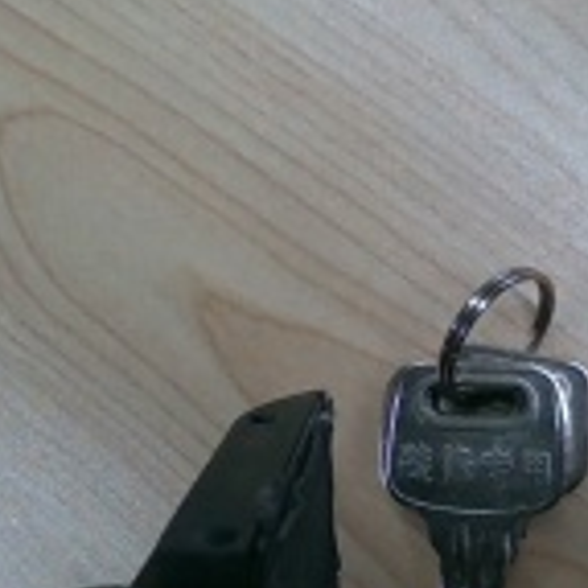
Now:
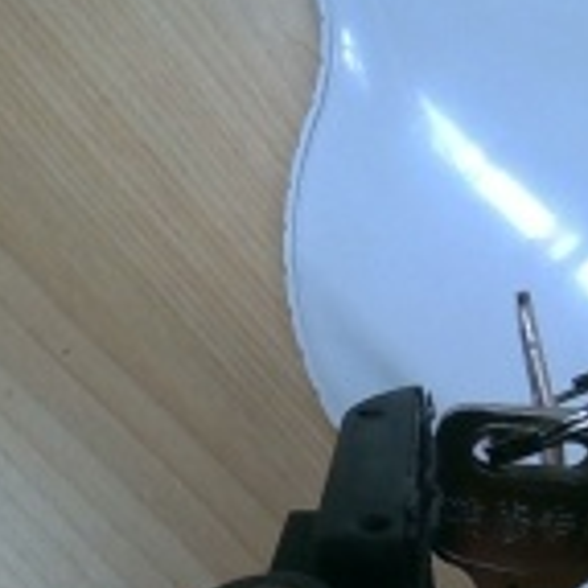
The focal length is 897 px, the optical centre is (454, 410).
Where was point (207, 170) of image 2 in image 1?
out of view
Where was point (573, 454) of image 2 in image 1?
moved
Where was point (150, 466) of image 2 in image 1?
out of view
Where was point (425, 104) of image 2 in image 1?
out of view
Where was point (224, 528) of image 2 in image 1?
out of view
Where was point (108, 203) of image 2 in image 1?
out of view
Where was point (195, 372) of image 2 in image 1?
out of view
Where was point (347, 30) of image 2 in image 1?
out of view
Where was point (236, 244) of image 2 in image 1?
out of view
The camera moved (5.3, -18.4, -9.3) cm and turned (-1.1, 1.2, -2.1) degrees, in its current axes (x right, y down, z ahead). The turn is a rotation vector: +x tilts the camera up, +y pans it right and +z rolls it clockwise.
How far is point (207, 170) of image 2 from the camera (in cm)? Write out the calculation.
Match in image 1: out of view, so can't triangulate
Estimated depth ~ 22.6 cm
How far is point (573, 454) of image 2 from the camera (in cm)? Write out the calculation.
Match in image 1: it moved, so can't triangulate
Estimated depth ~ 10.5 cm
